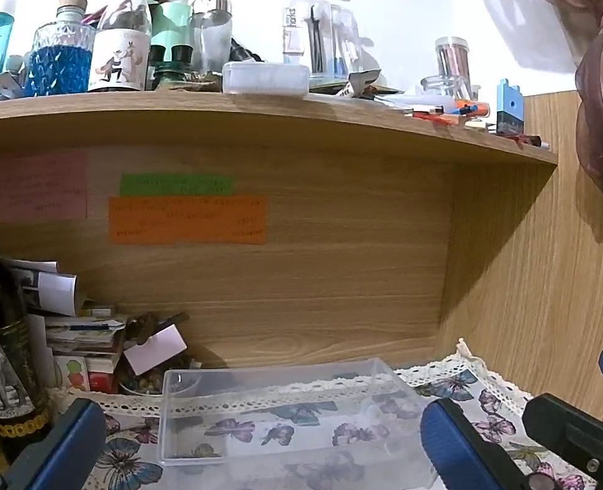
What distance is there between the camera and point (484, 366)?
0.495 m

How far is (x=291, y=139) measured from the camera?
0.427m

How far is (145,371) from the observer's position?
415 millimetres

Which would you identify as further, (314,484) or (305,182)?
(305,182)

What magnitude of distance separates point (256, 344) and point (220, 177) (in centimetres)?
24.1

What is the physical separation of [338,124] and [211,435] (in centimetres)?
34.9

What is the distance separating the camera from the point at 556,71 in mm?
425

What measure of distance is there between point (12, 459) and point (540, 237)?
2.210 ft

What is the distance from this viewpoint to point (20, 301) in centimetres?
27.6

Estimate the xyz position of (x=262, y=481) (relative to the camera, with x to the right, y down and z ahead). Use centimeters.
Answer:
(-2.8, 18.8, 26.1)

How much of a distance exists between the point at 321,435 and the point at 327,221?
289 mm

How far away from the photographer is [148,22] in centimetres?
28.4

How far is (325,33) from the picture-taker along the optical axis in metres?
0.463

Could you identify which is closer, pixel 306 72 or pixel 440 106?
pixel 306 72

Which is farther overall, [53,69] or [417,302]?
[417,302]

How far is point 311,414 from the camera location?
0.441 metres

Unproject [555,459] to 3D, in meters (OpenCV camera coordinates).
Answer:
(0.302, 0.230, 0.314)

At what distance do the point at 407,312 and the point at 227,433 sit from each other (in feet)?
1.175

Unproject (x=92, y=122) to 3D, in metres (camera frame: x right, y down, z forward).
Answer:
(-0.171, -0.109, 0.276)

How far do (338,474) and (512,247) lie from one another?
1.270ft

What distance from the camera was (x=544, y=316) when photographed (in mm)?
419

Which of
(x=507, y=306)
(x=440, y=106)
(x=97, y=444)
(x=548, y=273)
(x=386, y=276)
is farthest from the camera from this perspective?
(x=386, y=276)

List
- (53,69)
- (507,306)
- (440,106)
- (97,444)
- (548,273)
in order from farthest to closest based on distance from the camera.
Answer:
(507,306) > (548,273) > (440,106) > (53,69) > (97,444)
